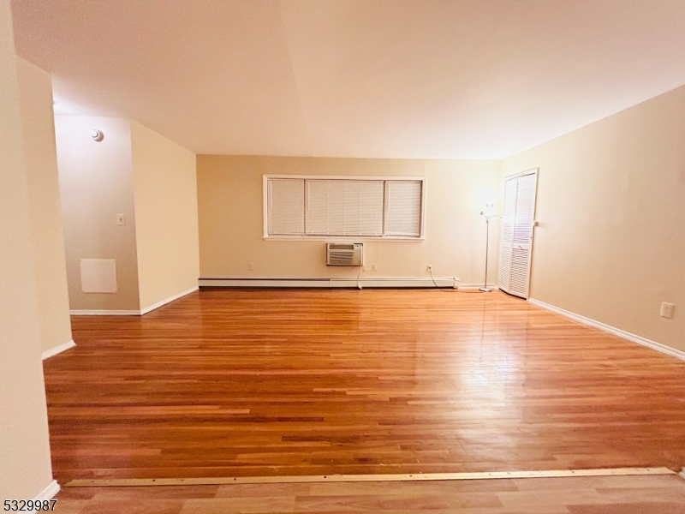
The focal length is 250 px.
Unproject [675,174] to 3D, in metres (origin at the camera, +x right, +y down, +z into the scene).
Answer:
(3.02, -0.75, 2.26)

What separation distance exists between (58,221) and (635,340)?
5601 mm

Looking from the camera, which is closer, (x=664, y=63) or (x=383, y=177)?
(x=664, y=63)

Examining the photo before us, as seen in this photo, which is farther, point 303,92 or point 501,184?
point 501,184

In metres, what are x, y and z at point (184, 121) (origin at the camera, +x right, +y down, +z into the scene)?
(-1.90, -1.64, 3.00)

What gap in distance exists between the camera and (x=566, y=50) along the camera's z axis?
178cm

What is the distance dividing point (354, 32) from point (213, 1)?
85cm

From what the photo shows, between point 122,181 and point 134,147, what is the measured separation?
43 centimetres

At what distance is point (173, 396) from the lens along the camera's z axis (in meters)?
1.61

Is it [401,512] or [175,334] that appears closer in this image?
[401,512]

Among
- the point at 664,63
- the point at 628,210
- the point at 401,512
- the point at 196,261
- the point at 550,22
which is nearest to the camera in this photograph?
the point at 401,512

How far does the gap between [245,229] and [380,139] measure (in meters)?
2.84

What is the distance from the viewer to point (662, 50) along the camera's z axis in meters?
1.77

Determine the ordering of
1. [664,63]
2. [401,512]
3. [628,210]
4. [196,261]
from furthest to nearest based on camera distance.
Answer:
[196,261], [628,210], [664,63], [401,512]

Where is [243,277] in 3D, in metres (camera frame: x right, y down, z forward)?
(-1.85, 0.39, 4.66)

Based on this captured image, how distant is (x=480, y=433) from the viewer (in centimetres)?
133

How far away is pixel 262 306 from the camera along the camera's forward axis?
3604 millimetres

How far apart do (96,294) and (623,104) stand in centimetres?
628

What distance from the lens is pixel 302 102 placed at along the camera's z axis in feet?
8.37

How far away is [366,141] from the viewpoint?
12.3 ft

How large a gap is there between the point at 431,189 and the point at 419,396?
397 centimetres

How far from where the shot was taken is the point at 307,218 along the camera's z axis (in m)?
4.73

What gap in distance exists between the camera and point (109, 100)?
251 centimetres
